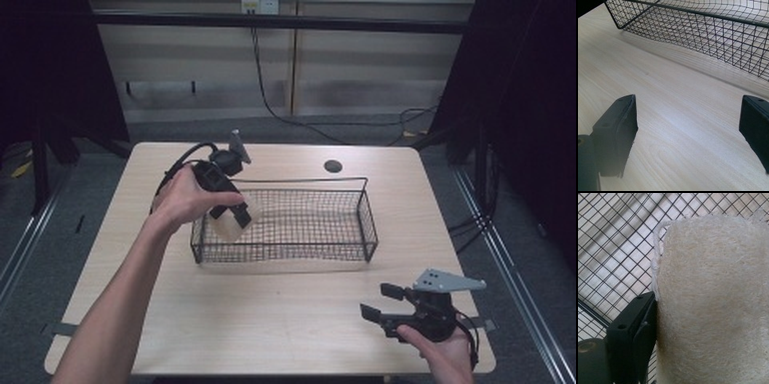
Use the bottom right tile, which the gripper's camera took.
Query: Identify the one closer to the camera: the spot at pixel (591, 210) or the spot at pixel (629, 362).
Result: The spot at pixel (629, 362)
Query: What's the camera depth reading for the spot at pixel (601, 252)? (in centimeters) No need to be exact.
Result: 22 cm
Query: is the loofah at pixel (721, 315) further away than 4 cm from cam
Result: Yes
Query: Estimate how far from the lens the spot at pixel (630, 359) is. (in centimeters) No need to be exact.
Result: 7 cm
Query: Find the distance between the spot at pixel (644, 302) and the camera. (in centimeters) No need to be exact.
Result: 9 cm
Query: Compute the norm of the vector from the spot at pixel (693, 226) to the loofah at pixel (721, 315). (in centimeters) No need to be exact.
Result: 4 cm
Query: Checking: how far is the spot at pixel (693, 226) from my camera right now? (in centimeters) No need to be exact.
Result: 8 cm
